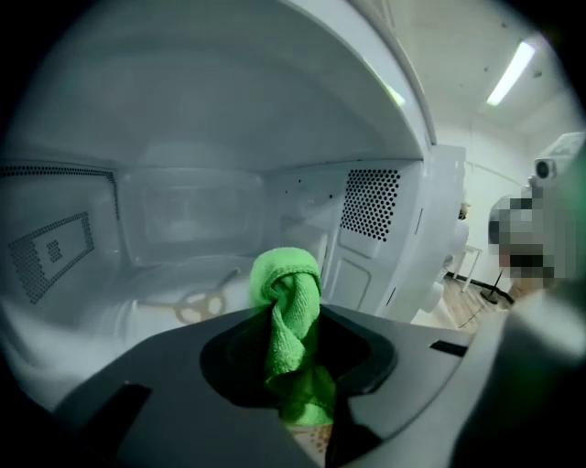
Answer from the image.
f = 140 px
- the spot at (387,219) observed depth: 9.7 centimeters.
- straight-line distance the spot at (301,317) to the spot at (343,289): 8.3 centimeters.
- the spot at (378,277) z distance from camera: 10.6 centimeters.
